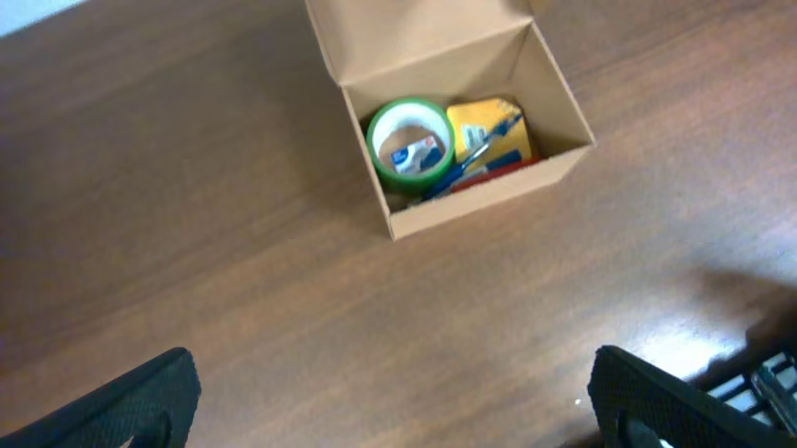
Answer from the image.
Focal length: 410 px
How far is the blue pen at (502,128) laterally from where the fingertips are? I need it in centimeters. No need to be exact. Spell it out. Right: eleven centimetres.
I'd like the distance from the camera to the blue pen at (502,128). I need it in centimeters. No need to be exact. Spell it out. Forty-four centimetres.
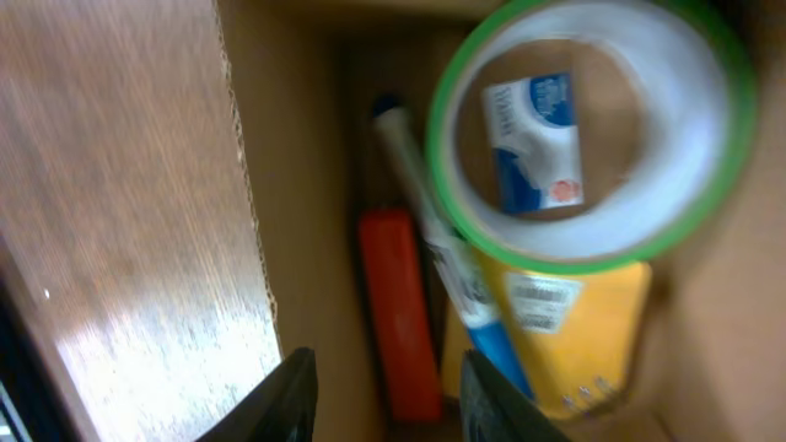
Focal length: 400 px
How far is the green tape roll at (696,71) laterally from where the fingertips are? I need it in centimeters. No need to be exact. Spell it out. Right: nine centimetres.
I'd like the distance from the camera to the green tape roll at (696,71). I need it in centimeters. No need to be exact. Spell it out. Twelve centimetres.
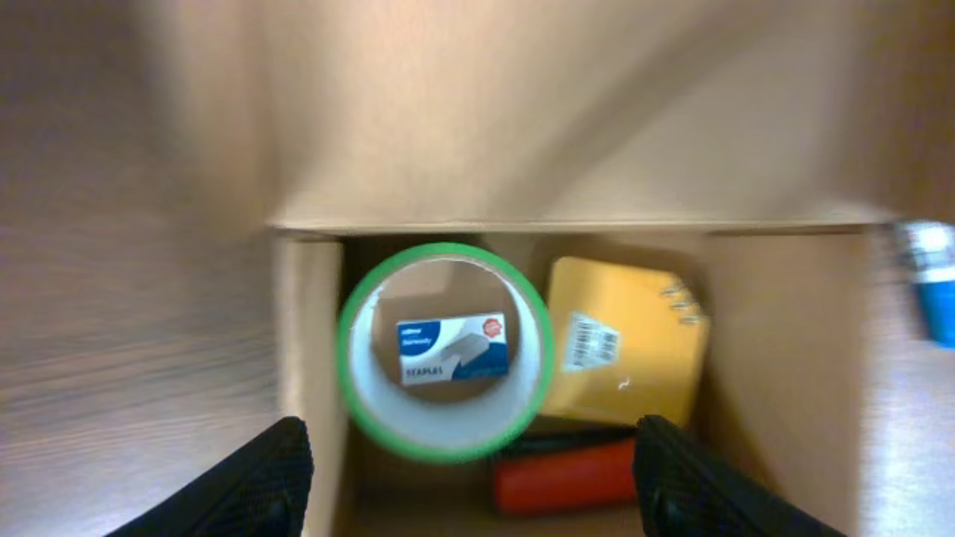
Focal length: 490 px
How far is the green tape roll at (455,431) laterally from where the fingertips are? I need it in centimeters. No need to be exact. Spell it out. Left: one centimetre.
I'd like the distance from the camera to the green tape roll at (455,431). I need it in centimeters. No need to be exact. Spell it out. Twenty-one centimetres.
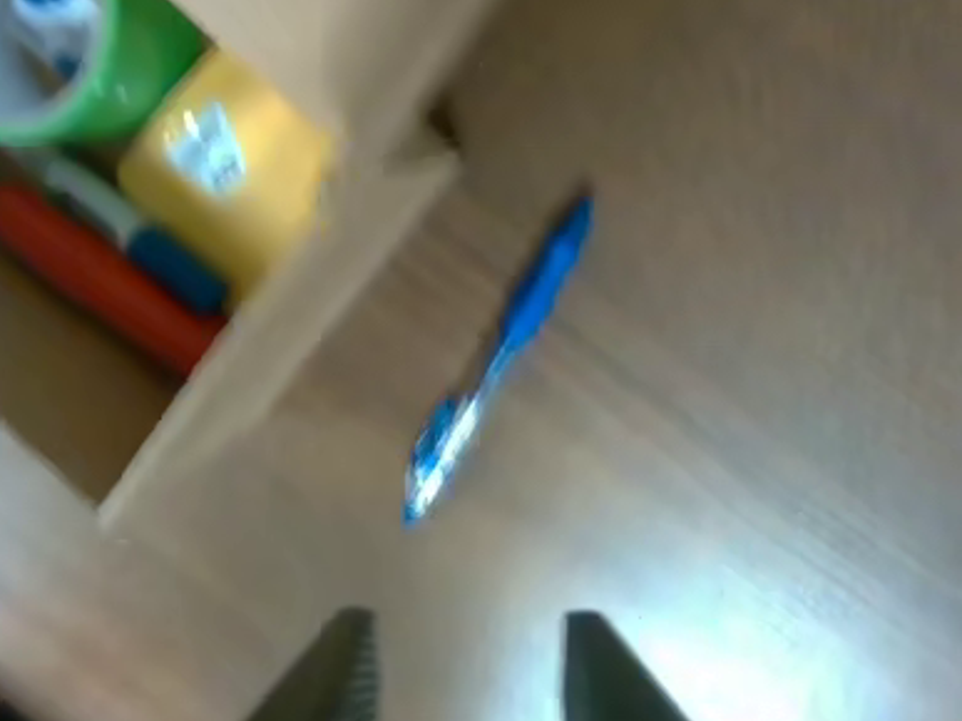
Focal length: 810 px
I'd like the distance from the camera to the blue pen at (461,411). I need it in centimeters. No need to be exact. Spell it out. Thirty centimetres.
